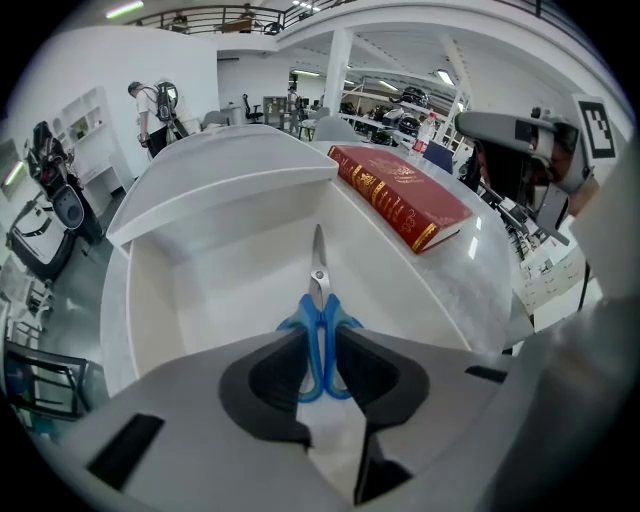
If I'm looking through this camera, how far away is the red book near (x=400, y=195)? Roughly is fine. ~19 centimeters
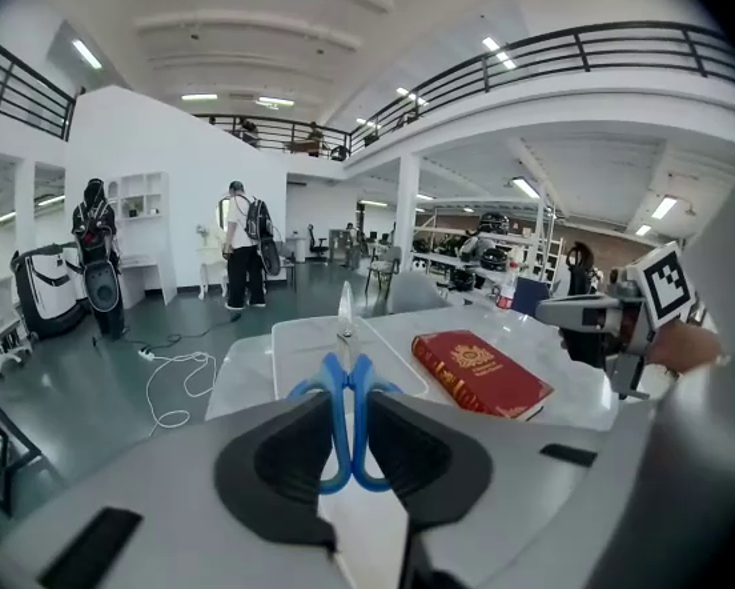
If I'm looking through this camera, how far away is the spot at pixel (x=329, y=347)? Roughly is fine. ~34 centimeters
